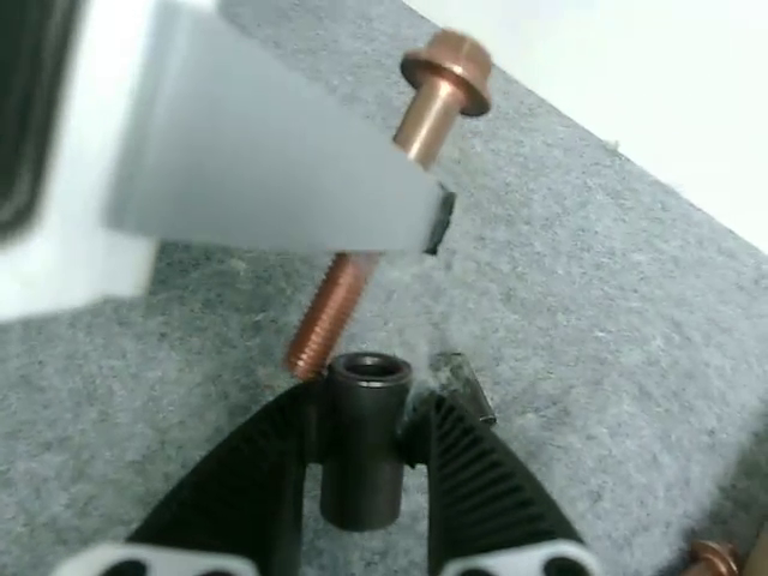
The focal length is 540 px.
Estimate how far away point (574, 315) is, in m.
0.308
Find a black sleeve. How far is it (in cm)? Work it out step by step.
Pixel: (364, 441)
Endpoints: (352, 530), (369, 352)
Span in pixels = √((369 - 352)² + (530 - 352)²) = 179 px
Real span ≈ 3.8 cm
Depth = focal length · real span / span in pixels = 540 · 3.8 / 179 = 11.5 cm
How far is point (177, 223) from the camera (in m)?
0.060
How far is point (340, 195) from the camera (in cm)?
7.7
